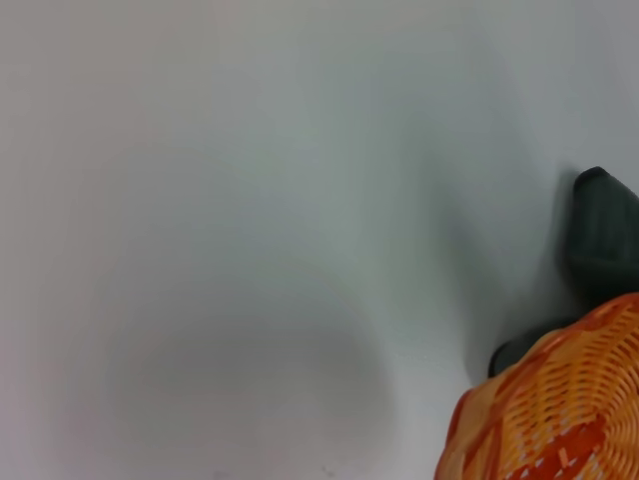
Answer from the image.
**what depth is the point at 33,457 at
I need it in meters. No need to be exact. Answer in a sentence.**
The camera sees the point at 33,457 at a depth of 0.30 m.

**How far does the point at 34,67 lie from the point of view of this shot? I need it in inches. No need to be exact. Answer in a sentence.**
The distance from the camera to the point at 34,67 is 12 in.

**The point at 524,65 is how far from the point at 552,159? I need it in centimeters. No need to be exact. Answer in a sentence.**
Measured point to point, the point at 552,159 and the point at 524,65 are 6 cm apart.

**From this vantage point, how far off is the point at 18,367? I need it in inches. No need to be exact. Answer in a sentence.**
The distance from the camera to the point at 18,367 is 12 in.

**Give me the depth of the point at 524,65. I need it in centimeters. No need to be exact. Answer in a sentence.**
The point at 524,65 appears at a camera distance of 37 cm.

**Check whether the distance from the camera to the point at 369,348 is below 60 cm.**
Yes.

